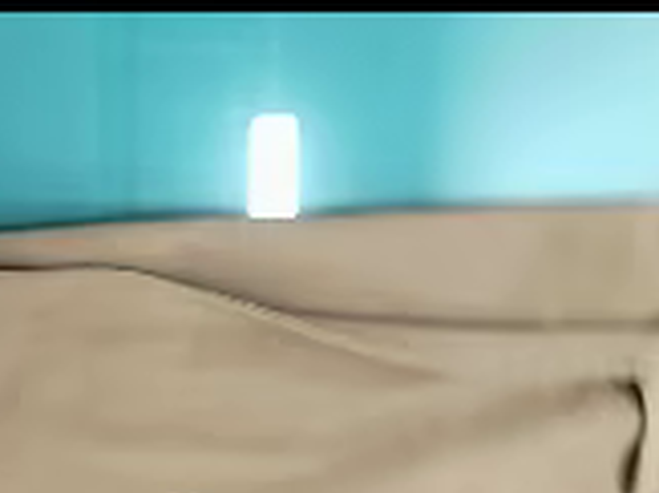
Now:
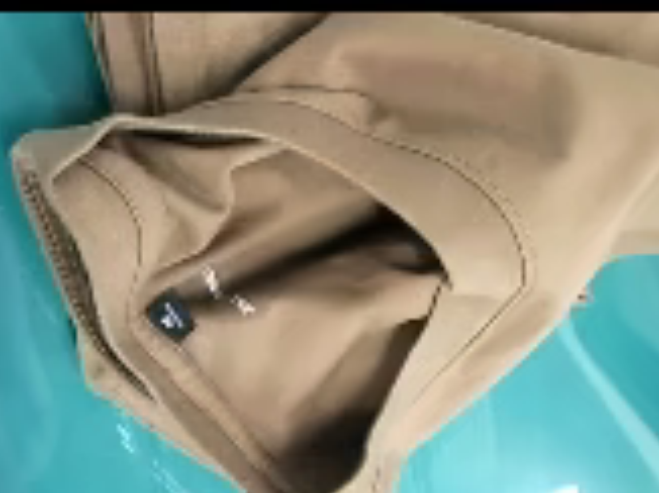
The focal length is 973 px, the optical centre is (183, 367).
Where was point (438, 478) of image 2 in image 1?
out of view
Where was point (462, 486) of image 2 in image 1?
out of view
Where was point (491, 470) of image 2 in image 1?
out of view
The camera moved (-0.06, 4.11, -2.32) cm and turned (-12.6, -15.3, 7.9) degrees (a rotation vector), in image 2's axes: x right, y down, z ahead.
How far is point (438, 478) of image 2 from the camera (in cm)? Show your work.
In image 1: out of view, so can't triangulate
Depth by eye ~ 43.2 cm
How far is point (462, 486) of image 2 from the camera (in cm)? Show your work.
In image 1: out of view, so can't triangulate
Depth by eye ~ 44.0 cm
